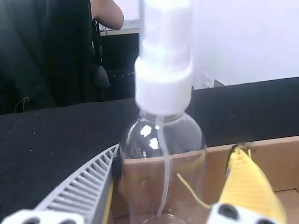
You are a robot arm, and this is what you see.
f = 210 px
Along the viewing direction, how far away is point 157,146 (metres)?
Roughly 0.107 m.

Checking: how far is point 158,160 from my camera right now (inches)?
It's roughly 4.2 in from the lens.

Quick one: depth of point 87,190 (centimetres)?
It's 9.2 cm away.

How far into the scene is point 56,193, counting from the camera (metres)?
About 0.087 m.

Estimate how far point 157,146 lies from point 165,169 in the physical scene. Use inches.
0.5 in

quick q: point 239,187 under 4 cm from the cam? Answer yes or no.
no

